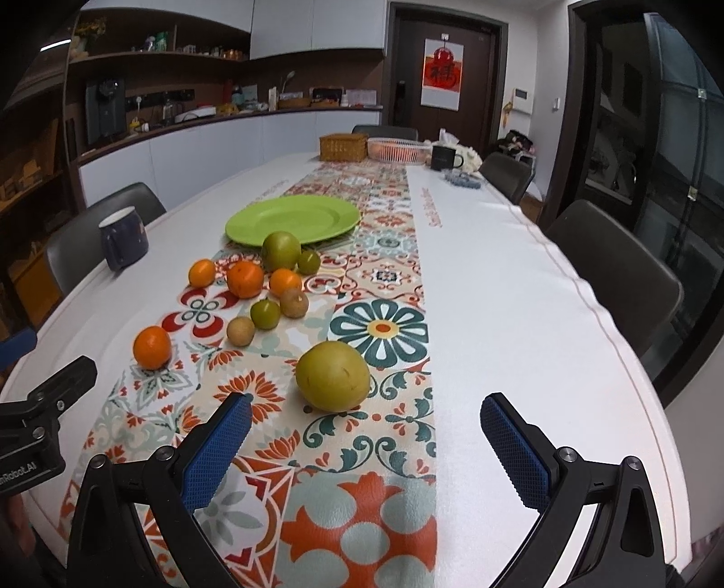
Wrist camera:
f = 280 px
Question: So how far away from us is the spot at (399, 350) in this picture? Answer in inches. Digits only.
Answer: 9.4

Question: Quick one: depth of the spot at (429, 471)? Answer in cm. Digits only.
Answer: 15.8

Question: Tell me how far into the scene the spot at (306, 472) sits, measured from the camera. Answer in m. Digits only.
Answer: 0.154

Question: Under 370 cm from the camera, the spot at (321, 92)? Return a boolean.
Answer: true

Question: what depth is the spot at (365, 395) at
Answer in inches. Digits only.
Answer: 7.0

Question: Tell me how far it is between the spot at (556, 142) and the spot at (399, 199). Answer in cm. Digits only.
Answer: 171.9

